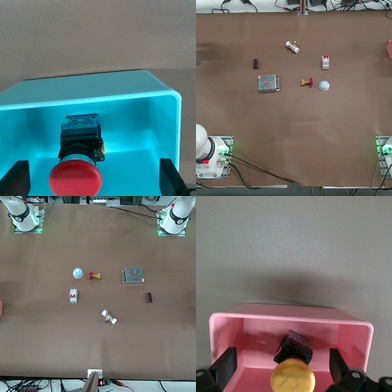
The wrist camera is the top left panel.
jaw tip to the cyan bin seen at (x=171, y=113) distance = 6.8 centimeters.
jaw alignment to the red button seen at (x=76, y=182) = Left 1.4 centimeters, down 1.0 centimeters.
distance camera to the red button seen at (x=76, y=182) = 15.8 centimeters.
